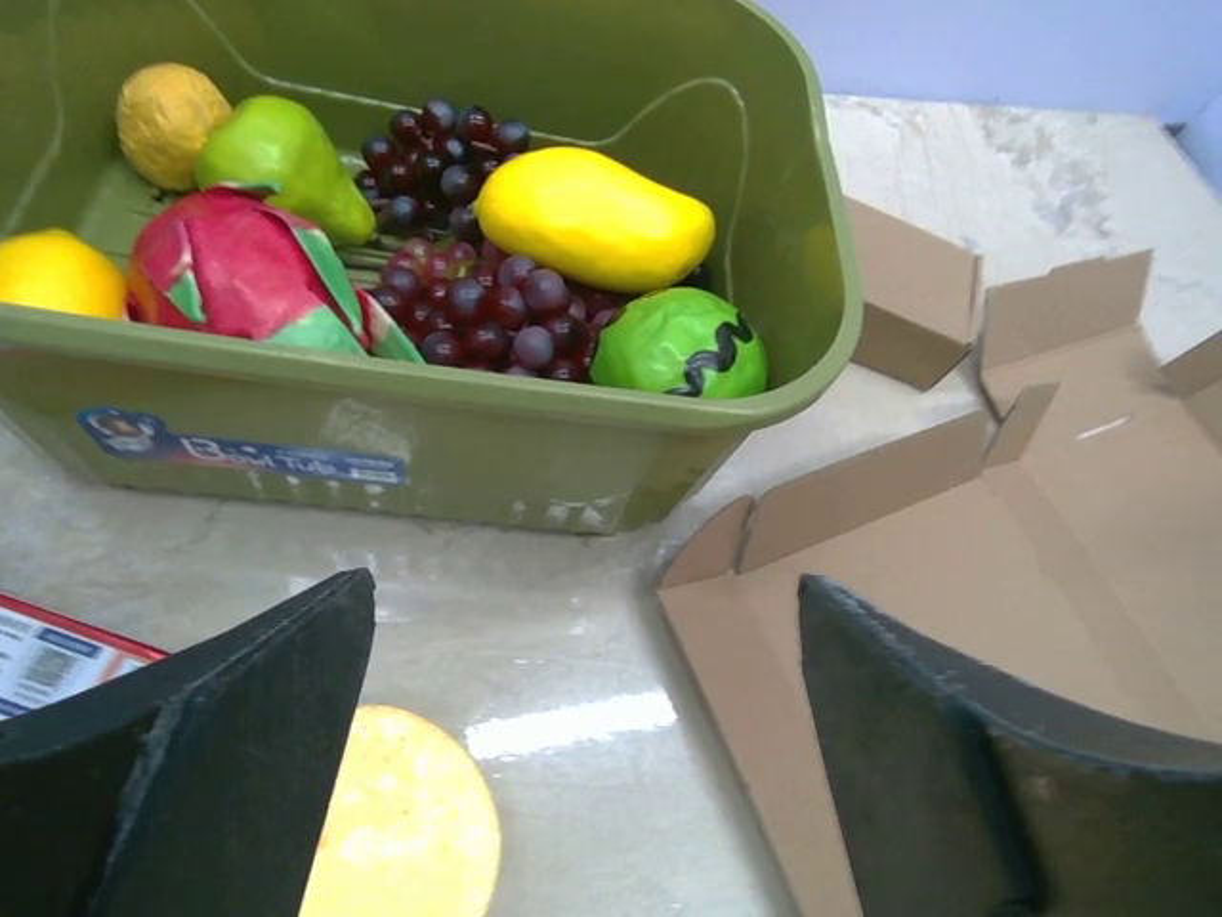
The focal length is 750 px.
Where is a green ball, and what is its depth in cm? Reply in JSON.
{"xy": [680, 342], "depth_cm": 31.1}
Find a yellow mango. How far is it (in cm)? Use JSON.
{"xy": [569, 209], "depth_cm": 35.9}
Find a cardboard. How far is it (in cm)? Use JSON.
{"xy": [919, 277], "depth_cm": 48.9}
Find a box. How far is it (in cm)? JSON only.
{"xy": [711, 106], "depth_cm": 42.0}
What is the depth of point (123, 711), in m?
0.079
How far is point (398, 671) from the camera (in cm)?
35.1
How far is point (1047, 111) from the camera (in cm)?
73.2
